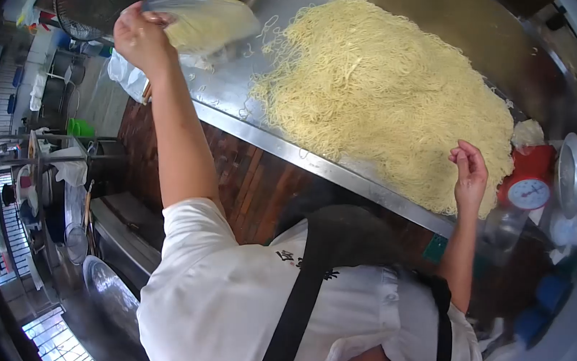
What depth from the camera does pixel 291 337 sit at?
0.510 feet

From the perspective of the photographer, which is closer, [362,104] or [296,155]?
[362,104]

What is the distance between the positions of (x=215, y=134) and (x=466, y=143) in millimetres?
1577

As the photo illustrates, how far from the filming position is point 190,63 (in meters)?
0.651

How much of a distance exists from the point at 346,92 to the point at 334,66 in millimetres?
81

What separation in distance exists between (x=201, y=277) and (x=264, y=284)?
0.062m

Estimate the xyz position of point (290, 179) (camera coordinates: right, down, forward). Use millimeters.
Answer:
(14, -6, 1543)

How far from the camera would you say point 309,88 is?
1.968 ft

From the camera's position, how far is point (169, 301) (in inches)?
6.01

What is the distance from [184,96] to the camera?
10.95 inches

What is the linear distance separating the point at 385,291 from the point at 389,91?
491mm

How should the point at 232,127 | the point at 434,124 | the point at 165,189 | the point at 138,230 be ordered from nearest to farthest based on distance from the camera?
the point at 165,189
the point at 434,124
the point at 232,127
the point at 138,230

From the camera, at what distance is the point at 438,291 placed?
0.796ft

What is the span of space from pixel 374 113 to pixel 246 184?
1.175m

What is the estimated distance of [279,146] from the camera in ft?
2.231

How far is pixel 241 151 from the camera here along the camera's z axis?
1600 millimetres

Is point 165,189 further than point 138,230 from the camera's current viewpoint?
No

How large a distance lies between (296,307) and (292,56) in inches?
27.98

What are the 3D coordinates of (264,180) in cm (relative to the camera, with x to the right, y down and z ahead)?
(-16.7, -0.3, 157.4)

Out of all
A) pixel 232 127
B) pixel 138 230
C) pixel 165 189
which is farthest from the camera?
pixel 138 230

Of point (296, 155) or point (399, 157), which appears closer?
point (399, 157)

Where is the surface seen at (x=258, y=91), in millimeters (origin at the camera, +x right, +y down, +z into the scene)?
(-99, -290, 687)

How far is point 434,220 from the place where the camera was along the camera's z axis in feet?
2.043
